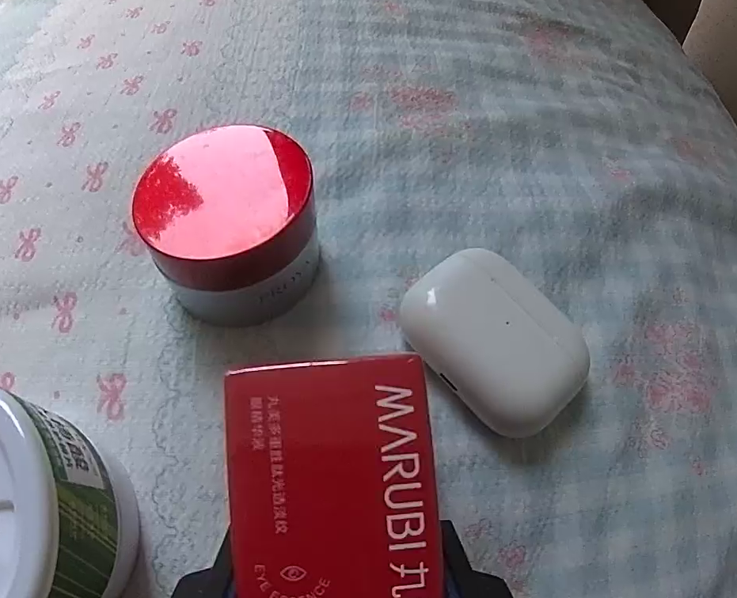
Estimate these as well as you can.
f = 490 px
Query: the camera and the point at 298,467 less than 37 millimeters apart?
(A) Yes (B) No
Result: B
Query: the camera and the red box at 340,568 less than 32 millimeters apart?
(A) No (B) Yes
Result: A
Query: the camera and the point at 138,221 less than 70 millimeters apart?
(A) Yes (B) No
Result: B
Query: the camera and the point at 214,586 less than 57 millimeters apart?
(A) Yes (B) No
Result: B
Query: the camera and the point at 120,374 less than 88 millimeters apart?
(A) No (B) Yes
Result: A
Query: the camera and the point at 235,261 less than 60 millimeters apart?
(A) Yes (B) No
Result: B
